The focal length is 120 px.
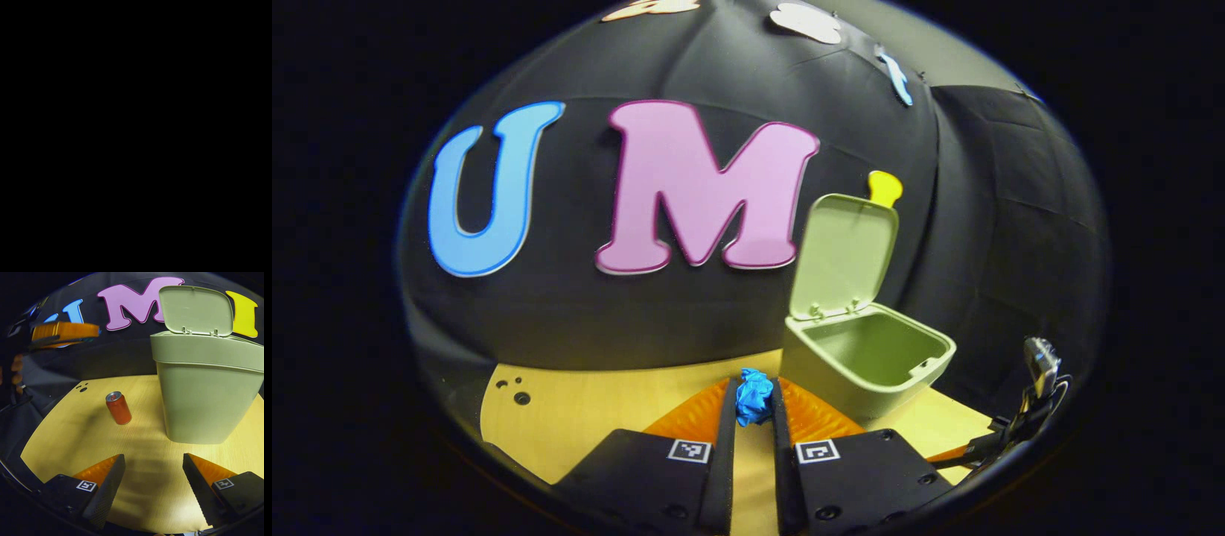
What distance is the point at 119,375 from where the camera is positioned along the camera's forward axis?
2.349 ft

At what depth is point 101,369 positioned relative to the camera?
697 millimetres

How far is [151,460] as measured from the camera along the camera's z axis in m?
0.269

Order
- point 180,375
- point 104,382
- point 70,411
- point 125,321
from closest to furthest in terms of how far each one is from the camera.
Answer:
1. point 180,375
2. point 125,321
3. point 70,411
4. point 104,382

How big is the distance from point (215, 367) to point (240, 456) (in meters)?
0.273

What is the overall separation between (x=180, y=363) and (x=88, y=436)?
39.9 centimetres

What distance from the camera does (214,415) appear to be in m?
0.175

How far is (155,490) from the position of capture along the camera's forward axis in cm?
20.0

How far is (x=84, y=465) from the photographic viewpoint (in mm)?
304

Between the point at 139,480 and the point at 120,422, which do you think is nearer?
the point at 139,480

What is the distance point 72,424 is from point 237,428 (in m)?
0.632

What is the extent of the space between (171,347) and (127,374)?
0.582 meters

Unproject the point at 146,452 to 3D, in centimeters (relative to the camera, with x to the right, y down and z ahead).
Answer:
(3.6, 14.8, 29.5)

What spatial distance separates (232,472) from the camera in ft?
0.201

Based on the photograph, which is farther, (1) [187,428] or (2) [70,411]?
(2) [70,411]

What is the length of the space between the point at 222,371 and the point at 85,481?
0.203m

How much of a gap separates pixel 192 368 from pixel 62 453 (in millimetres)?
492

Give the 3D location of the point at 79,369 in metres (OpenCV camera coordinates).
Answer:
(-0.366, -0.267, 0.720)

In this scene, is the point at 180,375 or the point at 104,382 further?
the point at 104,382

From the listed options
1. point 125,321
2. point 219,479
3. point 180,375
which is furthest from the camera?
point 125,321

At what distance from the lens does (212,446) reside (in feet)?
0.785

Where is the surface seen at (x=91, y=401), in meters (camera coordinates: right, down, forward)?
(-0.213, -0.015, 0.594)

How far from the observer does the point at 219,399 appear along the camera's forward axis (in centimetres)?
14.8
